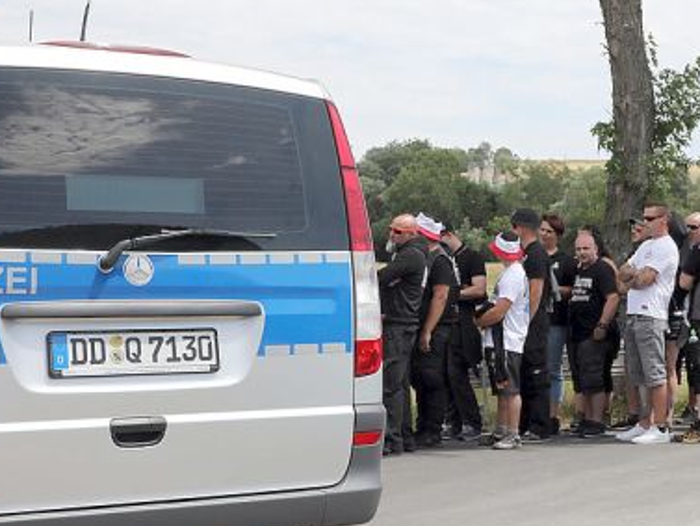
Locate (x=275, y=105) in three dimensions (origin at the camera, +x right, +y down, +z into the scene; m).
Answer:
(-0.27, -0.59, 5.86)

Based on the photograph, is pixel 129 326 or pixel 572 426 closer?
pixel 129 326

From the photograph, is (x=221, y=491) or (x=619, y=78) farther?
(x=619, y=78)

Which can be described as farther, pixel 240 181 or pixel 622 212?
pixel 622 212

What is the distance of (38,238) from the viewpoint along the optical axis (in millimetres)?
5317

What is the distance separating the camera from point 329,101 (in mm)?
6029

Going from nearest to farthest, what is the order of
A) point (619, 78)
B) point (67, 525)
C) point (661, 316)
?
point (67, 525) < point (661, 316) < point (619, 78)

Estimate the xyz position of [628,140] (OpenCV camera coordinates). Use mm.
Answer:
(2967, -1305, 16455)

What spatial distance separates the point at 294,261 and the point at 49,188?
3.03 feet

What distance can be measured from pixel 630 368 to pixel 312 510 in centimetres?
791

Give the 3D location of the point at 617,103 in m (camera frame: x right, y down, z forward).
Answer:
(2.87, -1.72, 16.61)

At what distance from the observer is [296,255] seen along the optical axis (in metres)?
5.77

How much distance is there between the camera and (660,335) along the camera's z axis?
12580 mm

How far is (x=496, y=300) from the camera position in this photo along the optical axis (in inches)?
511

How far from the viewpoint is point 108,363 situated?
540 centimetres

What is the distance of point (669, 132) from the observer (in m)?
16.6

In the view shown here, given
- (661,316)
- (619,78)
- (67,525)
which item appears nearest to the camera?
(67,525)

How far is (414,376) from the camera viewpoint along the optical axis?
43.1 ft

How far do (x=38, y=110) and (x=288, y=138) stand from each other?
0.94 meters

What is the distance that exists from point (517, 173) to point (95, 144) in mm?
74160

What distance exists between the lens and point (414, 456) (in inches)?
486

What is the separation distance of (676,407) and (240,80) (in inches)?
417

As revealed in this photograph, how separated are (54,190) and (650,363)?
8.09m
